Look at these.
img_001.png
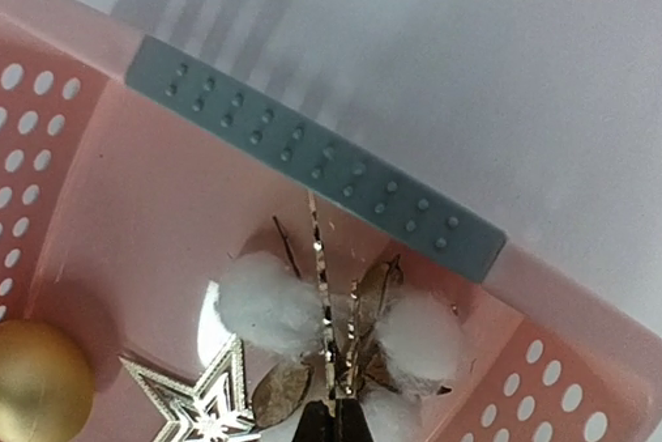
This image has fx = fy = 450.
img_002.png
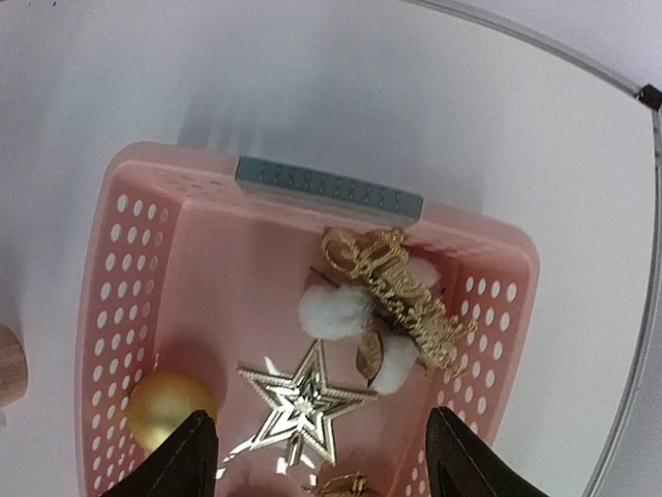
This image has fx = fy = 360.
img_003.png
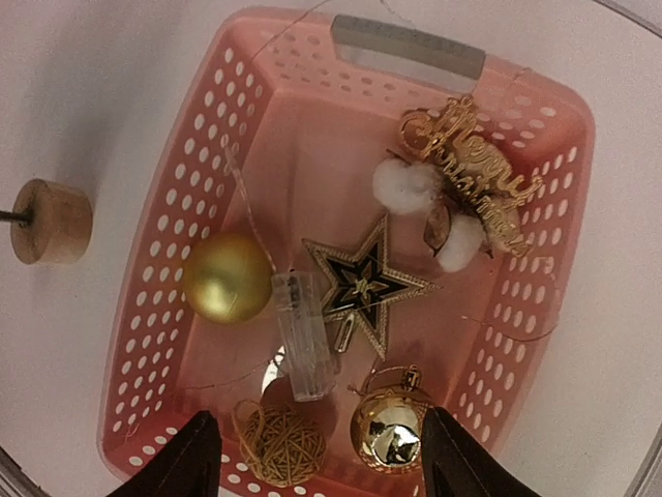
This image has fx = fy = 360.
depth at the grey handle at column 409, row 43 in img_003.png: 6.0 inches.
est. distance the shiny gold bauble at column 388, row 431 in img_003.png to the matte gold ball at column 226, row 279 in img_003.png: 5.1 inches.
